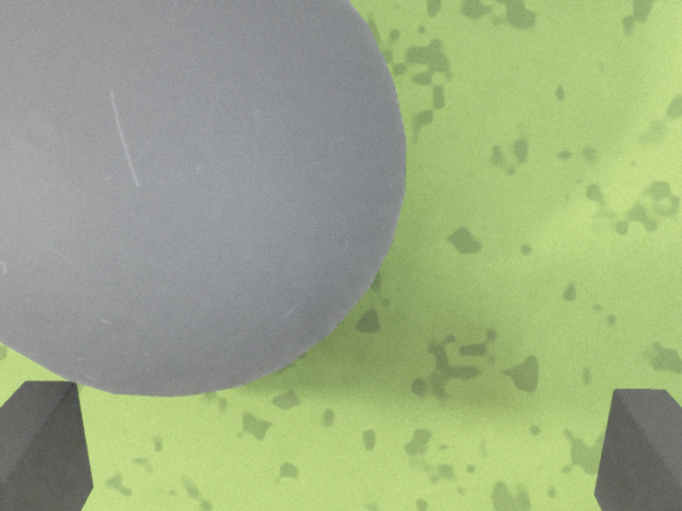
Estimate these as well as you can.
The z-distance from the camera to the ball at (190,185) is 6.9 centimetres.
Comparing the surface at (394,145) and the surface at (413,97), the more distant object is the surface at (413,97).
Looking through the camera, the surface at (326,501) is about 13.9 centimetres away.
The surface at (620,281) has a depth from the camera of 12.8 centimetres.
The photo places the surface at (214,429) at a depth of 14.2 centimetres.
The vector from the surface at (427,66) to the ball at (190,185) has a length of 7.8 centimetres.
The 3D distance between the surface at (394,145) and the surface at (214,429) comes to 8.2 centimetres.
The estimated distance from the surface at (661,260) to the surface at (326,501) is 8.4 centimetres.
